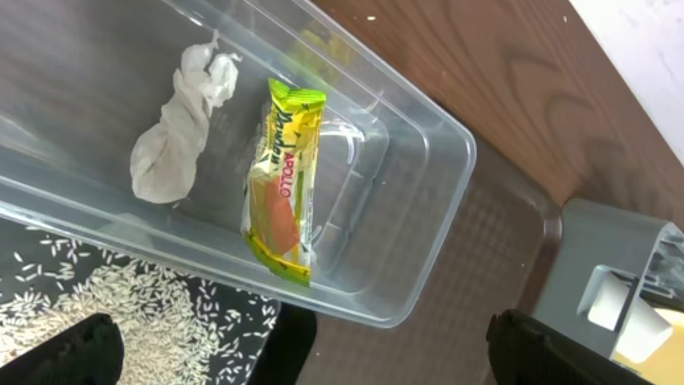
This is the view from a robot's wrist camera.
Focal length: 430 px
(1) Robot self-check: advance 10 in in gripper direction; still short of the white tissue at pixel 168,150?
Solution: Nope.
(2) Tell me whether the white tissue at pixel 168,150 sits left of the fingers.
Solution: Yep.
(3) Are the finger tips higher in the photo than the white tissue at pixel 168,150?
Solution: Nope.
